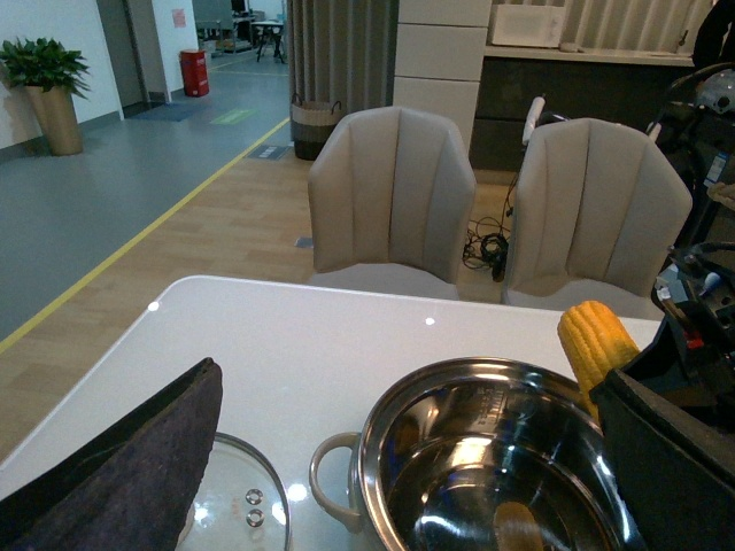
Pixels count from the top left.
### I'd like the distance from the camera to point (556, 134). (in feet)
4.1

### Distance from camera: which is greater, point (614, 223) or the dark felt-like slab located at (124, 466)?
point (614, 223)

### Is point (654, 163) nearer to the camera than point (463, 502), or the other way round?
point (463, 502)

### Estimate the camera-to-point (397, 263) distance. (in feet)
4.9

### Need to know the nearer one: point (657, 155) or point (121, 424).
point (121, 424)

